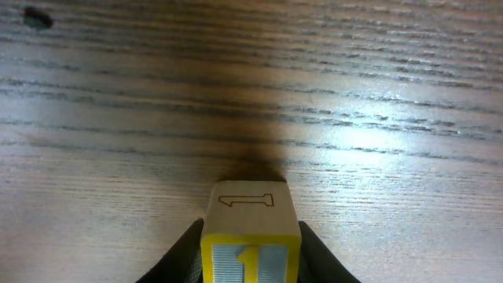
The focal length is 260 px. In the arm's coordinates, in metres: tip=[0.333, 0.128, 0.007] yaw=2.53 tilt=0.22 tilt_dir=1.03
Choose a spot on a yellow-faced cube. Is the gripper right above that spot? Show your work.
Yellow-faced cube: pixel (250, 237)
Where the gripper would land: (248, 198)
Offset right in the image ~ 0.000 m
Offset up in the image ~ 0.019 m (measured in the arm's xy plane; from this camera angle, the point appears below the landing spot)
Image right, in the arm's axes = (cos(yaw), sin(yaw)) = (cos(2.53), sin(2.53)) = (-0.819, 0.574)
Image up, in the arm's axes = (-sin(yaw), cos(yaw)) = (-0.574, -0.819)
Move = offset right * image right + offset up * image up = 0.000 * (-0.819, 0.574) + 0.019 * (-0.574, -0.819) = (-0.011, -0.016) m
Goal = tip + move = (0.333, 0.128) + (-0.011, -0.016) = (0.322, 0.112) m
Distance to move = sqrt((-0.011)**2 + (-0.016)**2) = 0.019 m
Lined up (within 0.02 m)? 0.019 < 0.02, so yes
